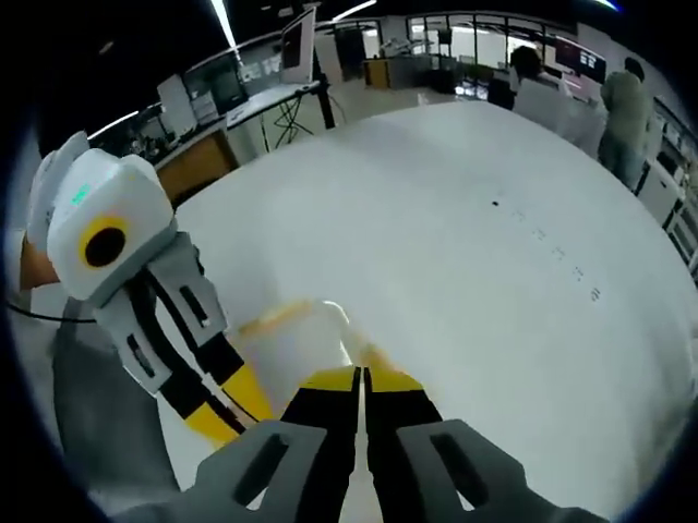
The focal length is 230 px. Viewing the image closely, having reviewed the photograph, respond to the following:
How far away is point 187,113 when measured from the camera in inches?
80.89

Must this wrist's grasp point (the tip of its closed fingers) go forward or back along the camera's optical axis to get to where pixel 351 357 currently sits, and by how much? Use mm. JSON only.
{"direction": "forward", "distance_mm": 86}

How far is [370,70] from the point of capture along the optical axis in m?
3.471

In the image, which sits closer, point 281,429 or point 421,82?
point 281,429

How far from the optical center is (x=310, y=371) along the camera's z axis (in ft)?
0.693

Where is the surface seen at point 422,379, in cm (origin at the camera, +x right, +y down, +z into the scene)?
(6.1, 10.6, 18.9)

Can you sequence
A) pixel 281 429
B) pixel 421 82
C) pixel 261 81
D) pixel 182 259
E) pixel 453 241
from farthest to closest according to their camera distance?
1. pixel 421 82
2. pixel 261 81
3. pixel 453 241
4. pixel 182 259
5. pixel 281 429

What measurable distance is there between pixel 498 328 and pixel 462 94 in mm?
4843

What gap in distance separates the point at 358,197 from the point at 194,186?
1.921 m

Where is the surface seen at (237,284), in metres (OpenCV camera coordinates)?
(-0.168, 0.027, 0.293)

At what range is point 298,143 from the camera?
1.854 feet

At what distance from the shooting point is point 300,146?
54.4 centimetres

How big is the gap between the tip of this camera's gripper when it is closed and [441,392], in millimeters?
103

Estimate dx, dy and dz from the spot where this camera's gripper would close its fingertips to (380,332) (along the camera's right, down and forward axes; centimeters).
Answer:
(1.2, 1.3, 9.8)

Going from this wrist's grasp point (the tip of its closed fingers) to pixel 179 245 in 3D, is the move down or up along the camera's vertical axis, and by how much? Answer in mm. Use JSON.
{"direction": "up", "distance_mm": 66}

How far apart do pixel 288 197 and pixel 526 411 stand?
0.466 m

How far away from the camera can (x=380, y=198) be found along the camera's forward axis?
13.73 inches

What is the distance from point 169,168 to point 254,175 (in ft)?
5.517

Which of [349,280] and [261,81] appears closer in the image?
[349,280]

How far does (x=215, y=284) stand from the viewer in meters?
0.300

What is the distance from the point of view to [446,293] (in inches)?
9.35

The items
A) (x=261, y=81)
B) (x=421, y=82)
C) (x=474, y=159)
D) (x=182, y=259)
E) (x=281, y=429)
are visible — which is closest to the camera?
(x=281, y=429)

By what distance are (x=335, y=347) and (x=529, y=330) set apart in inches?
8.29

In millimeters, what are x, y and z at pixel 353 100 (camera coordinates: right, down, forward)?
(-53, -2861, 3272)

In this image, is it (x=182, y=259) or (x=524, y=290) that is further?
(x=524, y=290)

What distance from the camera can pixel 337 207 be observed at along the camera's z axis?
1.159 ft

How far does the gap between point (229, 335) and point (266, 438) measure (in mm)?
244
